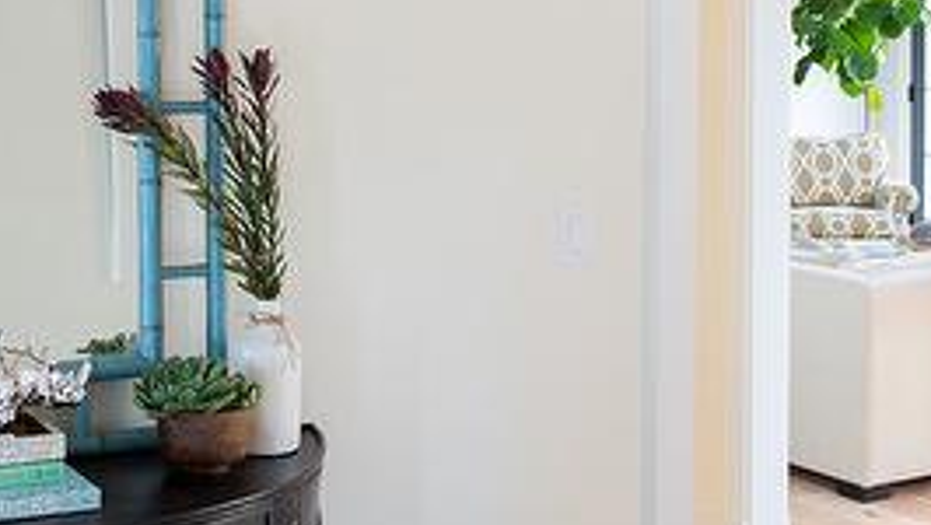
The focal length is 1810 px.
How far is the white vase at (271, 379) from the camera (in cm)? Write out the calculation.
Endpoints: (260, 301), (277, 457)
True span ≈ 24.1 cm
Span in the image = √((277 − 260)² + (457 − 301)²) = 157 px
Depth = focal length × true span / span in the image = 1810 × 24.1 / 157 = 277.8 cm
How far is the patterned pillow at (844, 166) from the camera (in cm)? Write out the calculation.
Endpoints: (789, 170), (887, 170)
True span ≈ 34.8 cm
Span in the image = 887 − 789 = 98 px
Depth = focal length × true span / span in the image = 1810 × 34.8 / 98 = 642.7 cm
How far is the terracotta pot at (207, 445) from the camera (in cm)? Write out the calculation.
Endpoints: (160, 443), (255, 433)
True span ≈ 14.1 cm
Span in the image = √((255 − 160)² + (443 − 433)²) = 96 px
Depth = focal length × true span / span in the image = 1810 × 14.1 / 96 = 265.8 cm
